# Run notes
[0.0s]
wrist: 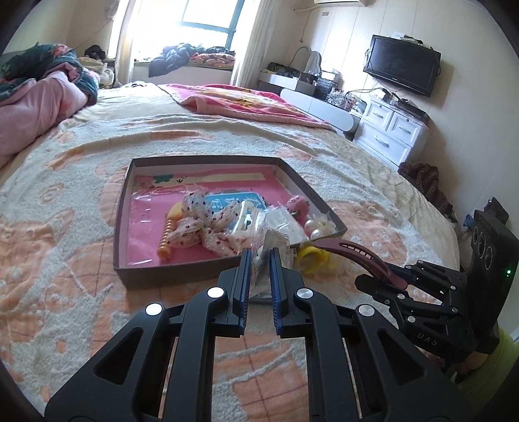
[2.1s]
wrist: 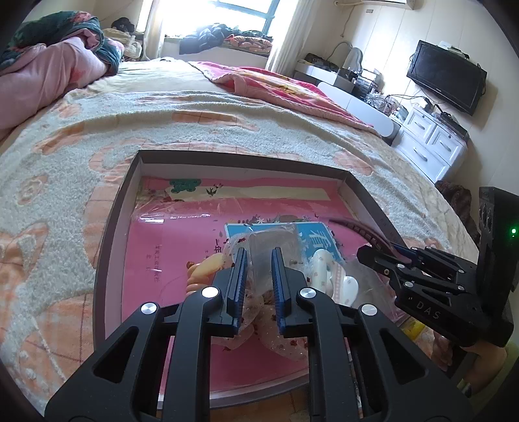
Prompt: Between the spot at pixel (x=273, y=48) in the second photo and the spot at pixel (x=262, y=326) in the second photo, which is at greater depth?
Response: The spot at pixel (x=273, y=48) in the second photo

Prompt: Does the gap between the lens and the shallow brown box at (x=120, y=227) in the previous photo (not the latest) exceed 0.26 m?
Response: No

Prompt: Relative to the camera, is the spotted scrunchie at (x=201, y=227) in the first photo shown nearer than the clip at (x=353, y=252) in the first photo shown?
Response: No

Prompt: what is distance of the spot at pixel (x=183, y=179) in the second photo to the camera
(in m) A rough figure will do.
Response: About 0.22 m

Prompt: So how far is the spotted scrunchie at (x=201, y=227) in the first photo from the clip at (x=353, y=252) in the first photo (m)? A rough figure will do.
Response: About 0.17 m

